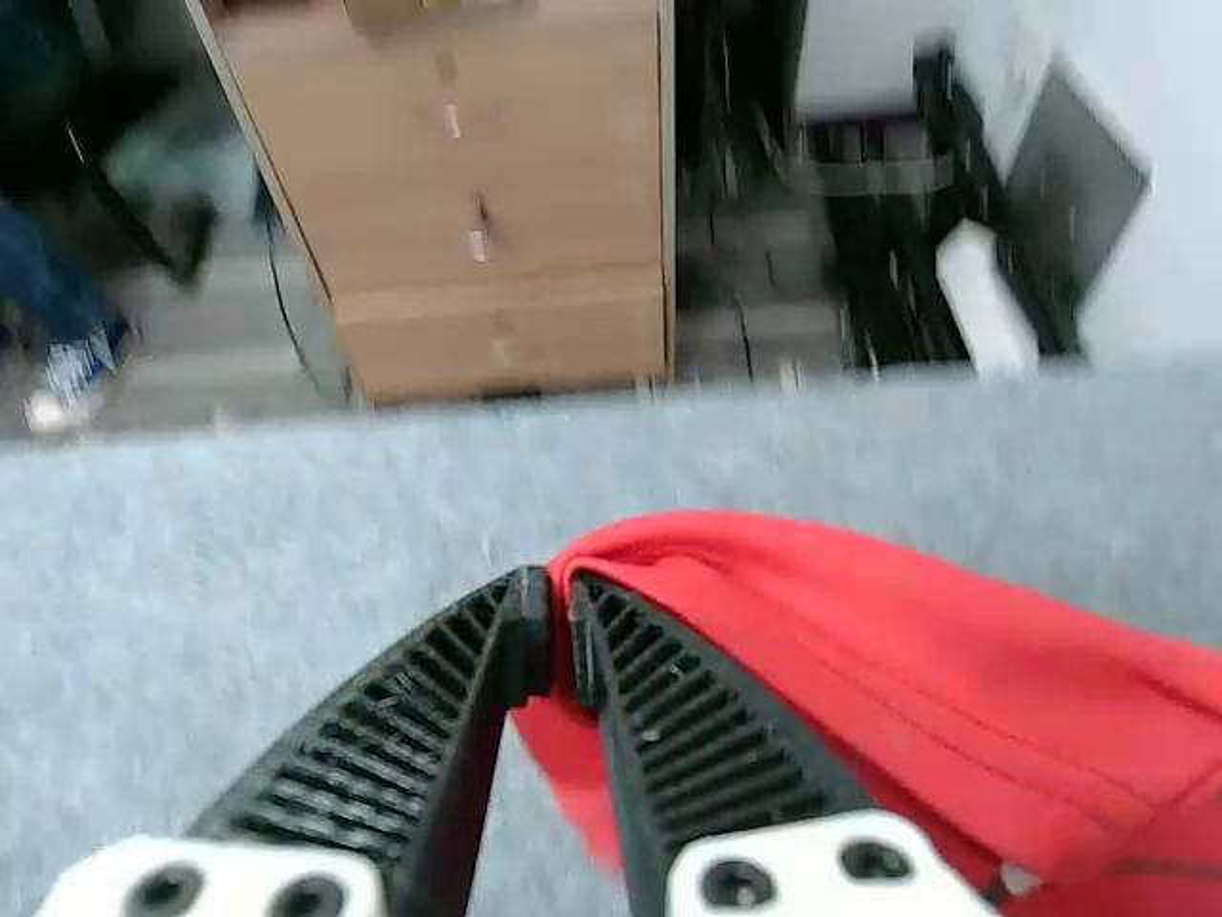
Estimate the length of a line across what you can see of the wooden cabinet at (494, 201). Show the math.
Real span ≈ 51.3 cm
Endpoints: (277, 201), (673, 201)
Apparent span = 673 − 277 = 396 px
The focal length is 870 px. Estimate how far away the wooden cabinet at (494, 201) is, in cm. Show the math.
Distance from the camera = focal length × real span / apparent span = 870 × 51.3 / 396 = 112.7 cm
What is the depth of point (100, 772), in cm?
41.4
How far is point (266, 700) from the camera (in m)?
0.424
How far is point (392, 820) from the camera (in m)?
0.083
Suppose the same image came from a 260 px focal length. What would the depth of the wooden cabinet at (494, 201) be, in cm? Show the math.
Distance from the camera = focal length × real span / apparent span = 260 × 51.3 / 396 = 33.7 cm
